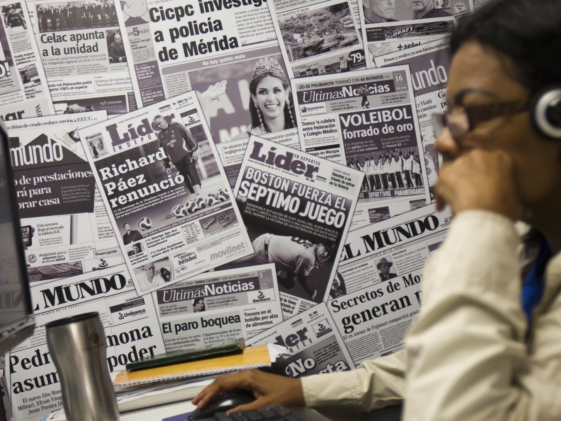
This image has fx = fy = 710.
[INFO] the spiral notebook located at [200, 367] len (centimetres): 27
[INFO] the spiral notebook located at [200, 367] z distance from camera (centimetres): 114
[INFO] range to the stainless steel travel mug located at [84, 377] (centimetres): 92
